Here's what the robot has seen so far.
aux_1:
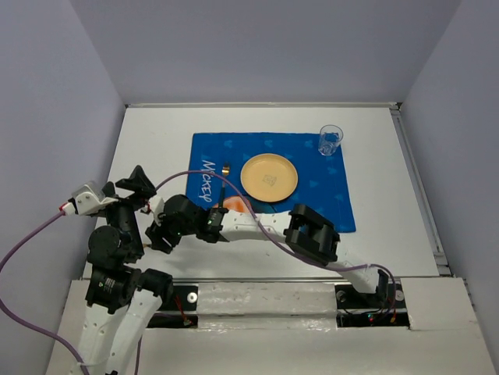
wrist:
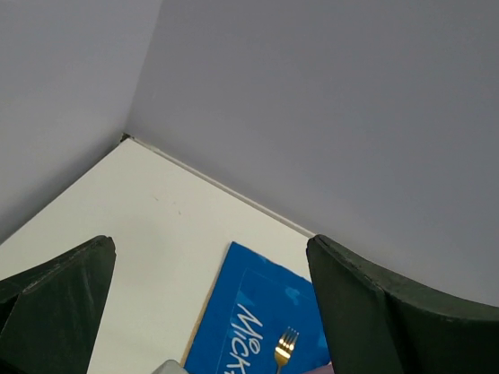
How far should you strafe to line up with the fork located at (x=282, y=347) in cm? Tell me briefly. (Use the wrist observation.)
Should be 9.4cm right.
